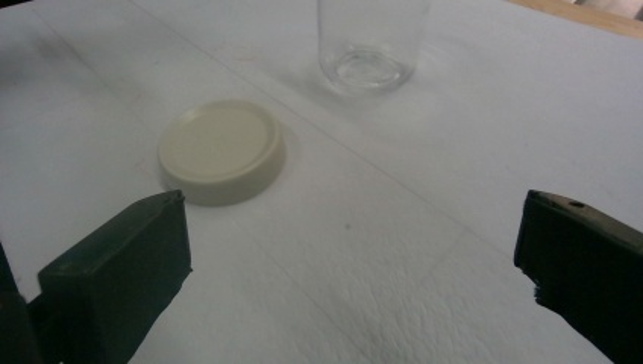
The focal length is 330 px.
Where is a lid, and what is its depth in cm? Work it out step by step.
Location: (222, 152)
Edge pixels: (161, 166), (283, 139)
Size in pixels = sqrt((283 - 161)**2 + (166 - 139)**2) = 125 px
Actual size ~ 7.7 cm
Depth = focal length * actual size / size in pixels = 330 * 7.7 / 125 = 20.3 cm
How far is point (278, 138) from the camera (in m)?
0.217
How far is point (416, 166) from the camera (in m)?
0.223
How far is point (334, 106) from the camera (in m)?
0.266
